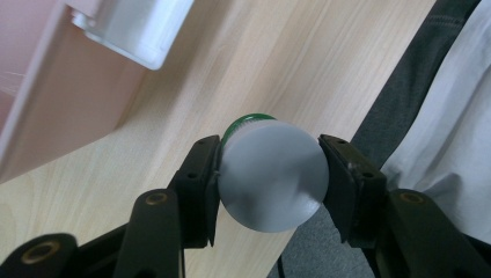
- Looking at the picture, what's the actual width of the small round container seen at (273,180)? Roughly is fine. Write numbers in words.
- Four centimetres.
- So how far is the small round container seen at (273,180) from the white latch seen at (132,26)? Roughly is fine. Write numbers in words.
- Eight centimetres.
